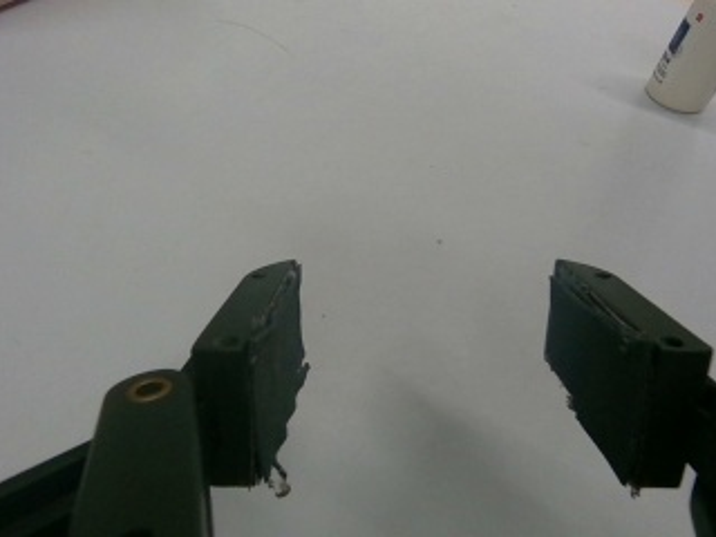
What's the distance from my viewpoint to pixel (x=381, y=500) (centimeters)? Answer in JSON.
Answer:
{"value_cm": 11.9}
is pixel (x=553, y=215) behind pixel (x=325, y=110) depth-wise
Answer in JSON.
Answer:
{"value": false}
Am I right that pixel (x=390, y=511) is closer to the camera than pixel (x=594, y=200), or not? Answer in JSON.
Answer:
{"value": true}
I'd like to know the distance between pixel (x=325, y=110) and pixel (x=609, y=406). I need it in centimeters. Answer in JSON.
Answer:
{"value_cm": 17.6}
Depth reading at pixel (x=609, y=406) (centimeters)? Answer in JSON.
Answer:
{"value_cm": 7.5}
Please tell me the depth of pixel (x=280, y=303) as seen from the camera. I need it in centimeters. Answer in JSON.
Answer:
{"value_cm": 8.3}
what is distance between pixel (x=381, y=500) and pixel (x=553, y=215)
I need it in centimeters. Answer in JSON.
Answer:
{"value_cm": 12.2}
